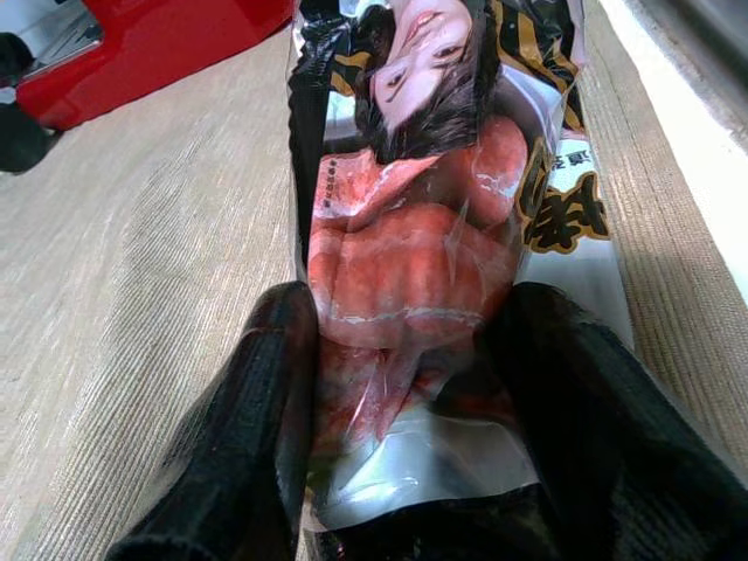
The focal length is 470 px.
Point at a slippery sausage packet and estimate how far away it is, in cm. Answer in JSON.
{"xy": [448, 189], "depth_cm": 8.7}
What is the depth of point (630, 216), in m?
0.11
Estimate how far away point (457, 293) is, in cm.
8.3
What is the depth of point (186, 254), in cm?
17.0
